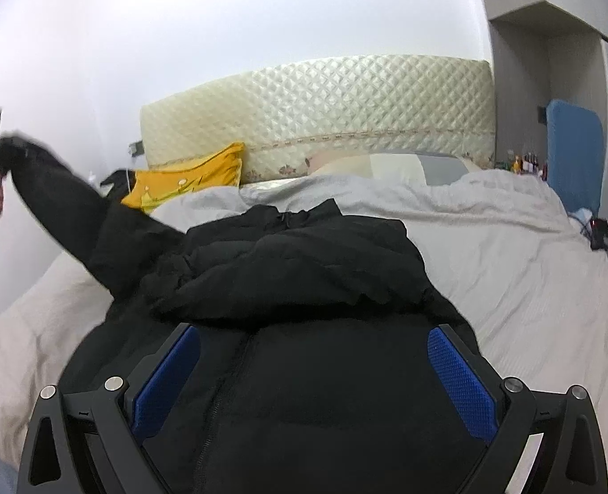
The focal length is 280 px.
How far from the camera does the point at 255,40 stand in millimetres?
978

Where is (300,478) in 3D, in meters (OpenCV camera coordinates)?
(-0.004, 0.162, 0.141)

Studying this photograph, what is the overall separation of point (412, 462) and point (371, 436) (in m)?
0.04

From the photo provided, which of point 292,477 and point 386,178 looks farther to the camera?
point 386,178

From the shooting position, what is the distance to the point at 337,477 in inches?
5.51

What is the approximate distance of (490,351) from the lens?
0.28 meters

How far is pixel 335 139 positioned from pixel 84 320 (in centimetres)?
106.5

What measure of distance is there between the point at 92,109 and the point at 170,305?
1755 millimetres

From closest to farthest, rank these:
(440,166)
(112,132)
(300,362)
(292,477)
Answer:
1. (292,477)
2. (300,362)
3. (440,166)
4. (112,132)

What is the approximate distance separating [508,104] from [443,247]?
986mm

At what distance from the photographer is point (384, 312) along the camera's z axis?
1.058ft

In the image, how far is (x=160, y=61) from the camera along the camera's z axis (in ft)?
3.48

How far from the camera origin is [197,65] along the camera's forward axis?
106.2cm

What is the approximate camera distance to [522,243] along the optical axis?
45.2cm

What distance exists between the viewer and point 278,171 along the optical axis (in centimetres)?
117.6

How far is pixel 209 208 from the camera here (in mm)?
729

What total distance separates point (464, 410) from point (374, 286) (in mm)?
253

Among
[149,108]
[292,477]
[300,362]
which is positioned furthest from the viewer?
[149,108]

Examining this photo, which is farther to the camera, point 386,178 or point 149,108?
point 149,108

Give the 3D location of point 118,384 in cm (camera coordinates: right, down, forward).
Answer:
(-5.8, 4.3, 6.3)

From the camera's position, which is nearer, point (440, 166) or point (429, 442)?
point (429, 442)

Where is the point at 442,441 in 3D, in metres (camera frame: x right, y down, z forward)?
(0.112, 0.159, 0.161)

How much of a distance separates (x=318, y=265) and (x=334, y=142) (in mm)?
893
